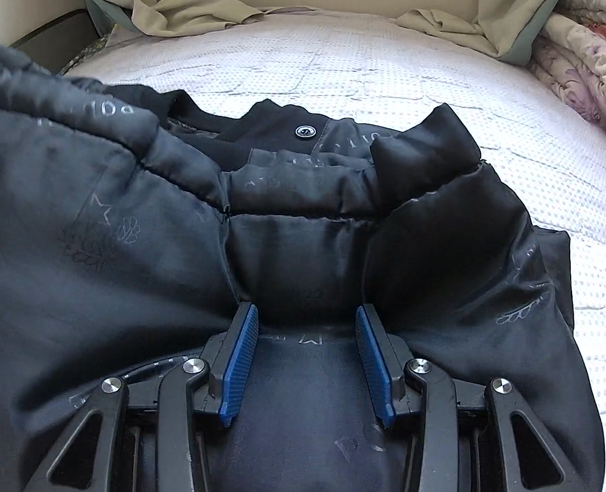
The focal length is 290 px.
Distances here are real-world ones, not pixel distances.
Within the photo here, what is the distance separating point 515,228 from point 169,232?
145 mm

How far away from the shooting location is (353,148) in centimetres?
18.2

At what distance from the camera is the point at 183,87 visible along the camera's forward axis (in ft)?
1.062

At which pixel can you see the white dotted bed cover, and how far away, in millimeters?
(540,167), 191 millimeters

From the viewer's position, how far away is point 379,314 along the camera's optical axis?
0.115m

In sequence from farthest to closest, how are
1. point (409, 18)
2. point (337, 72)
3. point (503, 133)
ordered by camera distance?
point (409, 18)
point (337, 72)
point (503, 133)

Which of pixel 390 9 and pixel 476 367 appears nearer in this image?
pixel 476 367

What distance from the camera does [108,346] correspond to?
0.085 meters

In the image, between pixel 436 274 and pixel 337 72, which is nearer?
pixel 436 274

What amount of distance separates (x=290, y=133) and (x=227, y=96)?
0.152 meters

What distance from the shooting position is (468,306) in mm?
102

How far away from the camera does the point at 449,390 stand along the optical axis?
0.062m

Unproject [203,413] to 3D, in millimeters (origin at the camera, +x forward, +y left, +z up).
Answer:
(59, 25, -42)

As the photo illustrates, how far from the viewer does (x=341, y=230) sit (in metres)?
0.117

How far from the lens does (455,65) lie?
0.346 m

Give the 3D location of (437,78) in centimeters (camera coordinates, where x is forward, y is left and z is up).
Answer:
(30.1, -17.9, 22.3)

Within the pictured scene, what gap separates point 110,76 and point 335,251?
0.636m
